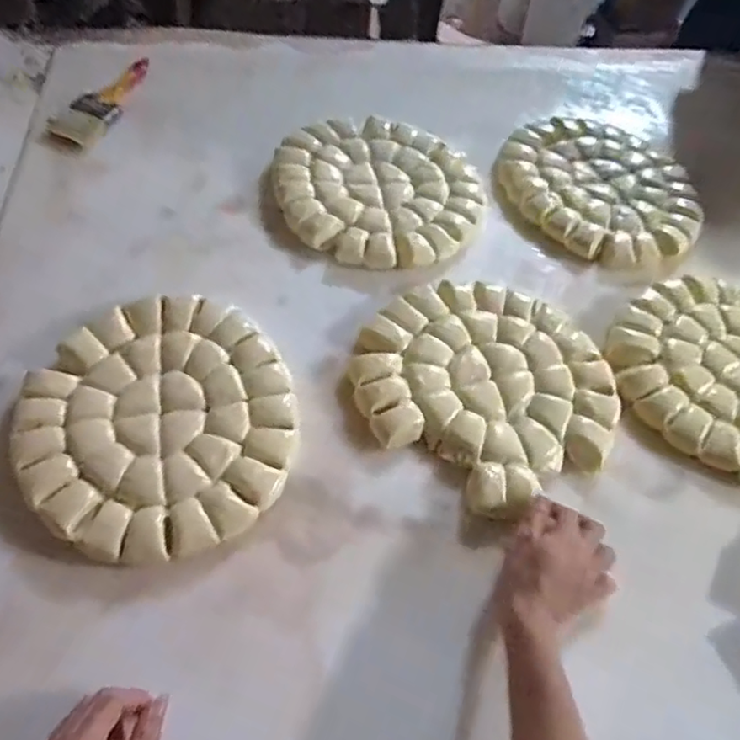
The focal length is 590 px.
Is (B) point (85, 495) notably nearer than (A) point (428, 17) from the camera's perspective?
Yes

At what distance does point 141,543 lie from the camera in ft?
1.705

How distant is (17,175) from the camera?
0.769 metres

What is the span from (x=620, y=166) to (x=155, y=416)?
0.703 metres

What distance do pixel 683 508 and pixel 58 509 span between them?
0.604m

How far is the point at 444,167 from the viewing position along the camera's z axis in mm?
810

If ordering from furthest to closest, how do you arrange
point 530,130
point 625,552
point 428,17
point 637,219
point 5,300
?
point 428,17 → point 530,130 → point 637,219 → point 5,300 → point 625,552

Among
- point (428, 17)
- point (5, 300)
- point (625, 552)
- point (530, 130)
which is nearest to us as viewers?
point (625, 552)

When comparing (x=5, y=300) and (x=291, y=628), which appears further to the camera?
(x=5, y=300)

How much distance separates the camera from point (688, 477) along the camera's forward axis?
0.610 metres

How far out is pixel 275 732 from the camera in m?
0.473

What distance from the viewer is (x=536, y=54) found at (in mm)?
1056

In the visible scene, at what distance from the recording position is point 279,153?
80.5cm

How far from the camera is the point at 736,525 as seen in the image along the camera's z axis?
1.896ft

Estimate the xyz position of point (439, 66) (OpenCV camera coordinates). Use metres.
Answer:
(0.106, -0.463, 0.902)

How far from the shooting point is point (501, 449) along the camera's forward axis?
0.610m

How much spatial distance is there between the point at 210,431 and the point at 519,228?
0.476 meters

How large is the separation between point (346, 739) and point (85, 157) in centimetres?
75.7

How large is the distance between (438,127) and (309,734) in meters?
0.809

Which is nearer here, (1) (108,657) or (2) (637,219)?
(1) (108,657)

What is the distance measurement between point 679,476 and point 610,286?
25.2 cm

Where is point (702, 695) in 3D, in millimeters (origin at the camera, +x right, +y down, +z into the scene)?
(284, 278, 489)

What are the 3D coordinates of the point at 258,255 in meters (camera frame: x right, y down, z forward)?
(-0.137, -0.141, 0.726)
